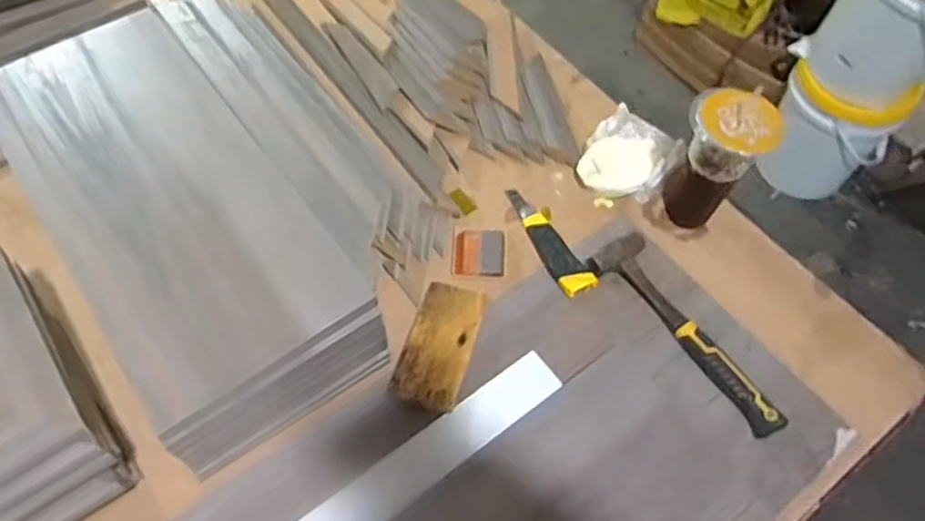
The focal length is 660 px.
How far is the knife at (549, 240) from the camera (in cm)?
82.9
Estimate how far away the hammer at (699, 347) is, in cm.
75.8
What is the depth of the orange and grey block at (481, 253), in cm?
82.2
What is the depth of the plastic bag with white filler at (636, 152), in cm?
88.6
